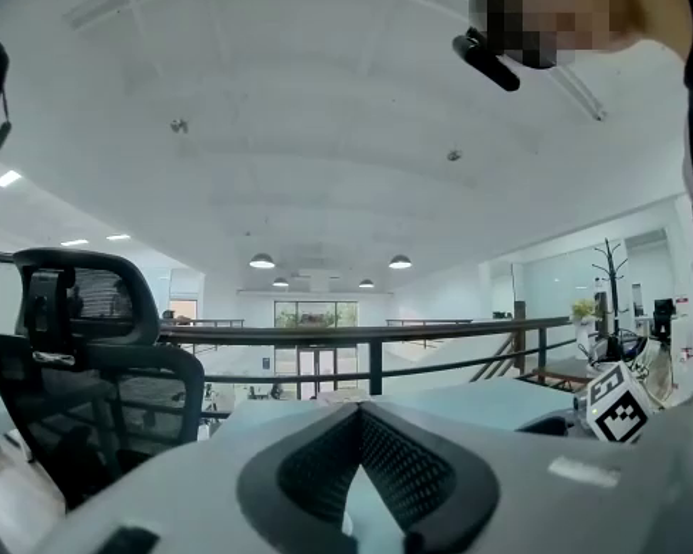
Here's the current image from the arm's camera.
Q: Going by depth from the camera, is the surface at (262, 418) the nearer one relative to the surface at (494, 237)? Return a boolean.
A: true
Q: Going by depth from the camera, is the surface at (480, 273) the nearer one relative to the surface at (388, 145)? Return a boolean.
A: false
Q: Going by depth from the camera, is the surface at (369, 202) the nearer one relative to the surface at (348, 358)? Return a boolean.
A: true
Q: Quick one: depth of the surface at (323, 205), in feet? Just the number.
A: 15.4
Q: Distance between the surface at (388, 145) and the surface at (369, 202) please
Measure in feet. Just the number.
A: 5.2
